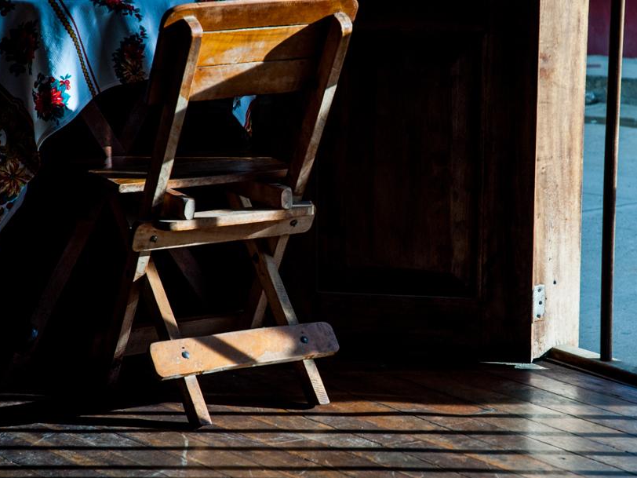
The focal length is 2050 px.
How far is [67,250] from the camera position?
5978 millimetres

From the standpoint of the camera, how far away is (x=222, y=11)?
181 inches

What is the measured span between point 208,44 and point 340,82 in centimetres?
162

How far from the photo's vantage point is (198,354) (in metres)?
5.13

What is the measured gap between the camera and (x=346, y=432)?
16.9 feet

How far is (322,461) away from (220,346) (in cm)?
53

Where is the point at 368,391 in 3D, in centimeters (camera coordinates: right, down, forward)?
(14, 43, 577)

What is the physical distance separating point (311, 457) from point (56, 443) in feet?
2.14

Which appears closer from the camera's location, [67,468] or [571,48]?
[67,468]

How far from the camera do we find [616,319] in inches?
293

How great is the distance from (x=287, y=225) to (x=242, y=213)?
347mm

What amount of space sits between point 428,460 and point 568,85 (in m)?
1.64

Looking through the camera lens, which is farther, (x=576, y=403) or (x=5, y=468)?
(x=576, y=403)

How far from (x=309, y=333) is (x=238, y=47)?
38.2 inches

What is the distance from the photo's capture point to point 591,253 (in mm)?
9362

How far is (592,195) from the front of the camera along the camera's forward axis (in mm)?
11528

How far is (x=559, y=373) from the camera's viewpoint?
6.07 metres

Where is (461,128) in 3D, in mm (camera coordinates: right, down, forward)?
(424, -327, 6068)

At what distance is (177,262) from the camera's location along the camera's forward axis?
6.44 metres

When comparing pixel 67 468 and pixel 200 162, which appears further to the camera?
pixel 200 162

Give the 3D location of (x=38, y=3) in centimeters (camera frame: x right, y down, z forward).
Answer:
(-72, -60, 525)

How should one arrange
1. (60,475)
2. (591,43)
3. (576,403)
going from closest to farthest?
(60,475)
(576,403)
(591,43)

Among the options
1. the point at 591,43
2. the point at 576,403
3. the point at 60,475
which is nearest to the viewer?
the point at 60,475
